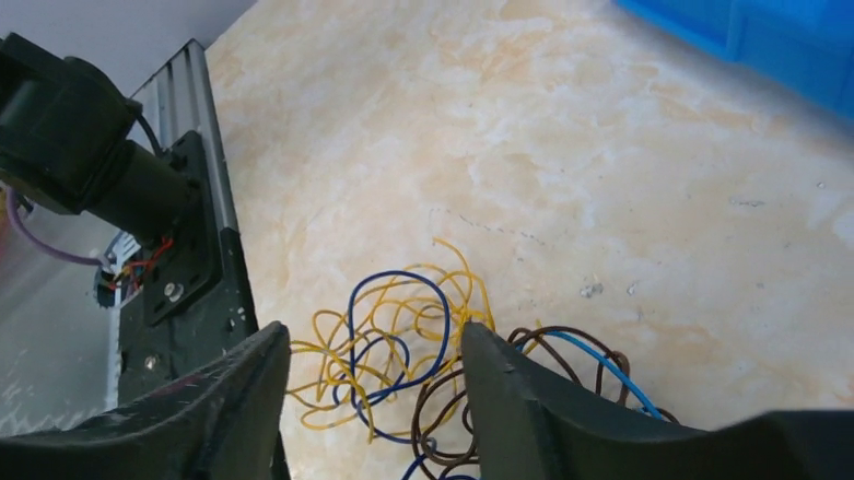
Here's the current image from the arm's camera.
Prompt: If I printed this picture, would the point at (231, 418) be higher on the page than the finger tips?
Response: Nope

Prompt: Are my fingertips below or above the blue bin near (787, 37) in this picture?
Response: Below

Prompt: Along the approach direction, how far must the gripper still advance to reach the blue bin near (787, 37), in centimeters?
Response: 7.1 centimetres

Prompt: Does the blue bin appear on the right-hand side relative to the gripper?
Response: Yep

